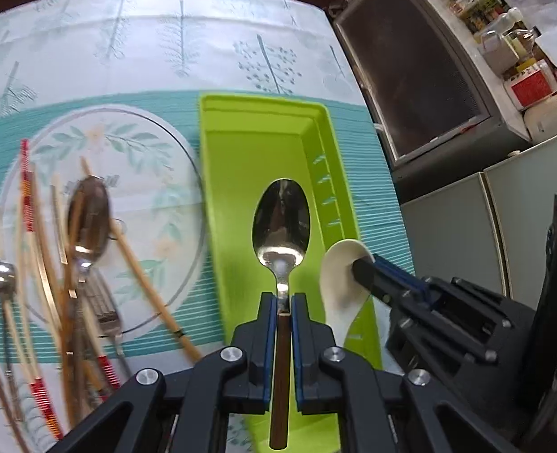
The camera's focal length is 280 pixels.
The camera's distance to point (x=102, y=87) comes out to 20.6 cm.
From the camera's viewpoint, the farther of point (x=293, y=257) and point (x=95, y=269) is point (x=95, y=269).
Depth-wise, of point (x=70, y=115) and point (x=450, y=191), the nearer is point (x=70, y=115).
Point (x=507, y=226) lies at roughly 41.9 cm from the camera.
The 3D distance between point (x=70, y=115) and point (x=292, y=59) comes to 26.7 cm.
